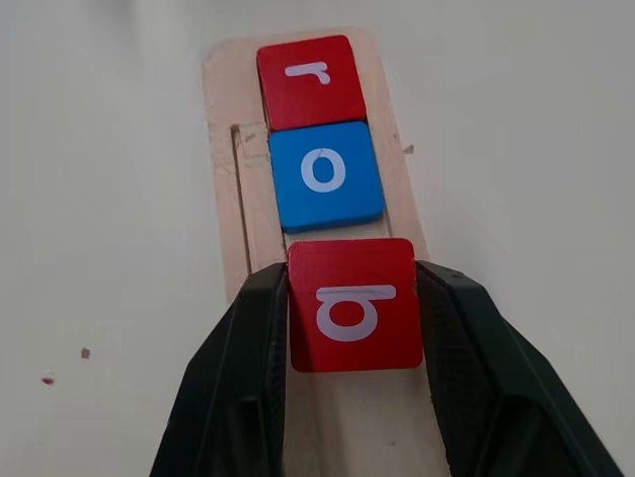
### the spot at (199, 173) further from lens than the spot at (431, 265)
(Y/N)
Y.

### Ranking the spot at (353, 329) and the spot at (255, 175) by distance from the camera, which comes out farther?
The spot at (255, 175).

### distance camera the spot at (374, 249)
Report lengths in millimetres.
Roughly 98 mm.

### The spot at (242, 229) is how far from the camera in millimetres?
Roughly 122 mm.

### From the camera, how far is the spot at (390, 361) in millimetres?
Roughly 94 mm.

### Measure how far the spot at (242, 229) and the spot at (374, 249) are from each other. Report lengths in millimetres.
Roughly 44 mm.

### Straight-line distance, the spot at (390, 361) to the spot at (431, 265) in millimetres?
Roughly 24 mm.

